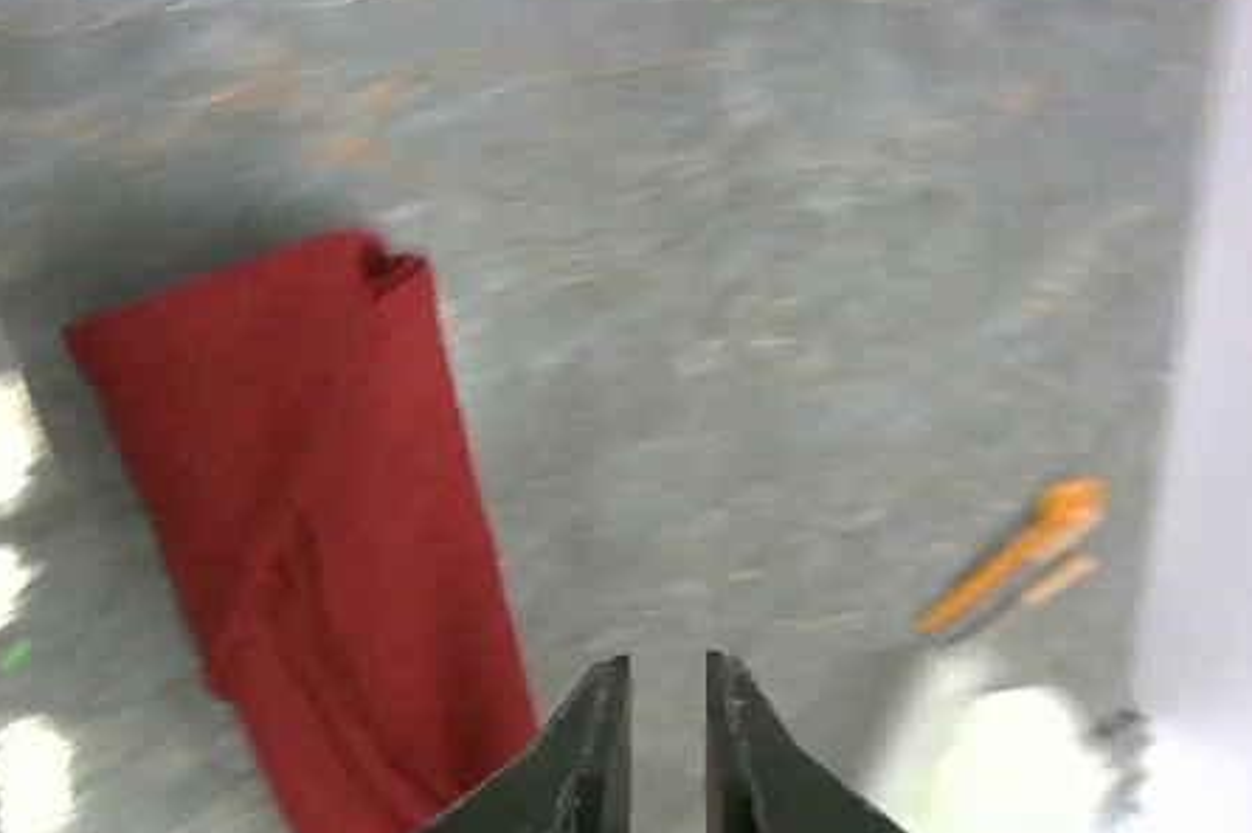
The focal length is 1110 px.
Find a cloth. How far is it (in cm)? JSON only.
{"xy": [277, 395], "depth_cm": 24.6}
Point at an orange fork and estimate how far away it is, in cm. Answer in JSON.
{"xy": [1070, 507], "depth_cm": 62.6}
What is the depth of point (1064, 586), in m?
0.655
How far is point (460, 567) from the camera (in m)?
0.300
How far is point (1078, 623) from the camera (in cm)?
68.4
